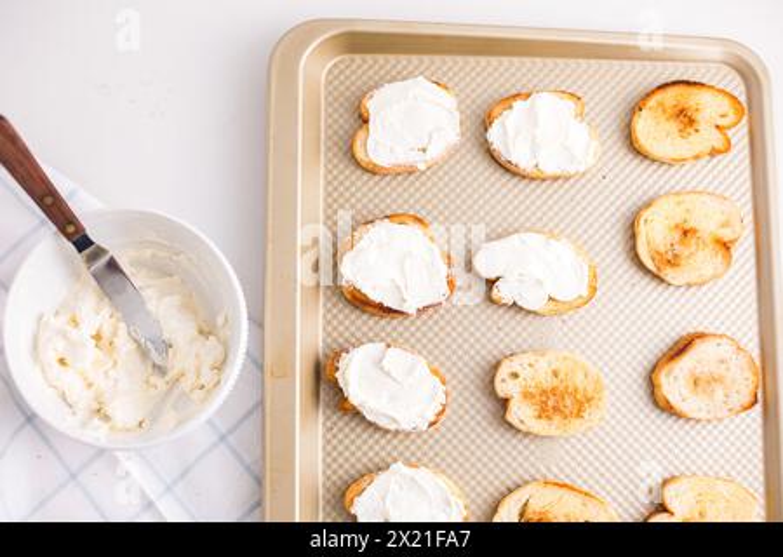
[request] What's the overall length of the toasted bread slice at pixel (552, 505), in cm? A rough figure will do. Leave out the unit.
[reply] 7
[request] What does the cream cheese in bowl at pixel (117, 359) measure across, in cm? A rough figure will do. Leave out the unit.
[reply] 12
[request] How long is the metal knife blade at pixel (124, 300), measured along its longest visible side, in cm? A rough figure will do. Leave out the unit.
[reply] 10
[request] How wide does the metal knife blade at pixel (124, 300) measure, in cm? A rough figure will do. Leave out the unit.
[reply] 2
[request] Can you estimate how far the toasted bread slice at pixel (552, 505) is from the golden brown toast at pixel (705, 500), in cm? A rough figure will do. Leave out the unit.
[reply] 10
